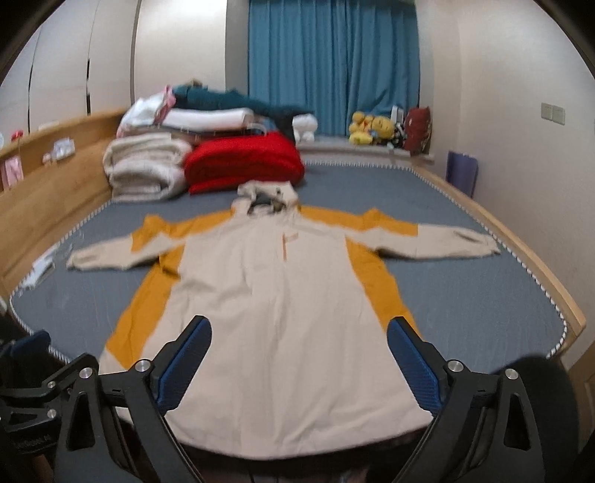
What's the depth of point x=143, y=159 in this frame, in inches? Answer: 37.1 in.
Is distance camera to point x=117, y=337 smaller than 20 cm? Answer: Nope.
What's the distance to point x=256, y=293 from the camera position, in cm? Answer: 46.7 cm.
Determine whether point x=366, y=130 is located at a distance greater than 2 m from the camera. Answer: Nope.
